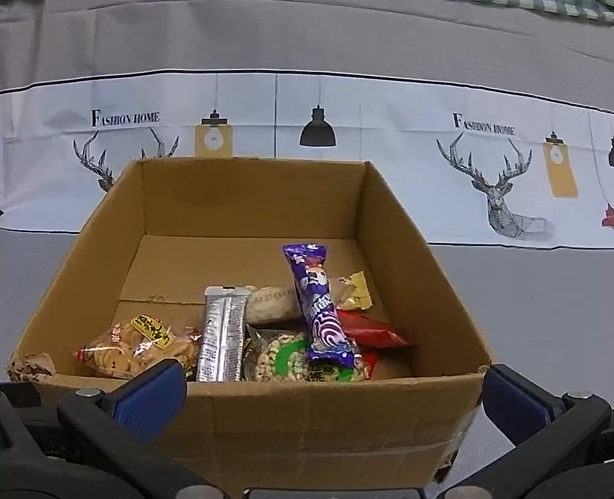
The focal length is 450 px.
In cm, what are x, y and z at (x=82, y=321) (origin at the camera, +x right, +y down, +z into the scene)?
(-17.9, 5.6, 33.0)

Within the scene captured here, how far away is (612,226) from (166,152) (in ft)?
2.58

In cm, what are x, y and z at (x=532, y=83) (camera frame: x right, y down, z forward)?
(42.5, -31.9, 75.6)

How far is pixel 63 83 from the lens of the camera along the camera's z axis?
65.8 cm

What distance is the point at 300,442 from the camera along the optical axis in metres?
0.21

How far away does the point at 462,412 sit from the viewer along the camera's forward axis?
220 millimetres

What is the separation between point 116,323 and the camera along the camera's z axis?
1.334 ft

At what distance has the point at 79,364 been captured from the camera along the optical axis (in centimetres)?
29.6

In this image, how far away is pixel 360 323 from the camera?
0.39m

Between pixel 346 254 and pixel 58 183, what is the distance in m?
0.50

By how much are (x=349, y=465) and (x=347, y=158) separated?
572 millimetres

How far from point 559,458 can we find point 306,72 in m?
0.72

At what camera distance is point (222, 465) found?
0.21 m

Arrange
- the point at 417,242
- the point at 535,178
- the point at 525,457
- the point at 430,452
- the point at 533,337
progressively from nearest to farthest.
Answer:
the point at 525,457
the point at 430,452
the point at 417,242
the point at 533,337
the point at 535,178

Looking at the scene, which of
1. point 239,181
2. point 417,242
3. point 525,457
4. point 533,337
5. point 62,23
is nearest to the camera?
point 525,457

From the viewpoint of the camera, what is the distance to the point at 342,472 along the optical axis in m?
0.22

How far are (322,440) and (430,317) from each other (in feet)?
0.51

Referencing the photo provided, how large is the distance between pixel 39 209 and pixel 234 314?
498mm

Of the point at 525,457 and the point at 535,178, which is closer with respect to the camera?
the point at 525,457

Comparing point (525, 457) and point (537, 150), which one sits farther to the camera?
point (537, 150)

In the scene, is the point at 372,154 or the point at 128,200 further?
the point at 372,154

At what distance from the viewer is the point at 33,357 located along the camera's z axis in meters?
0.22

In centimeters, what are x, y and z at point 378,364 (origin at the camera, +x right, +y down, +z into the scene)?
(5.9, 9.4, 36.6)
